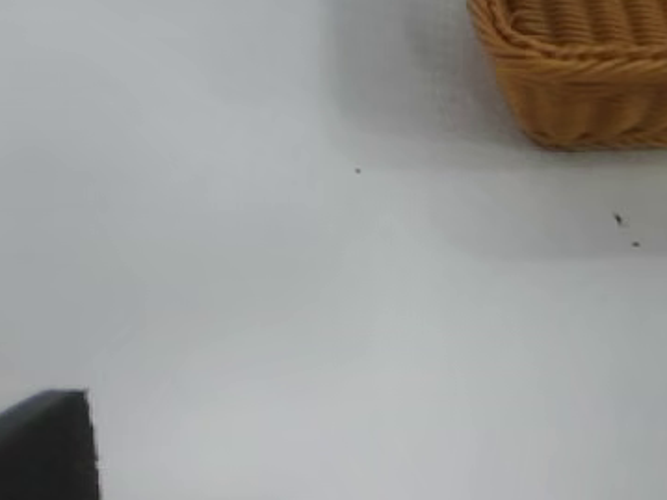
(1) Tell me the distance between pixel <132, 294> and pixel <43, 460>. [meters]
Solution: 0.277 metres
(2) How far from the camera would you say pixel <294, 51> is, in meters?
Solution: 0.470 metres
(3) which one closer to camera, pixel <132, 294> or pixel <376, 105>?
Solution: pixel <132, 294>
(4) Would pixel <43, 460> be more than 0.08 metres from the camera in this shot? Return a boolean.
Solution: true
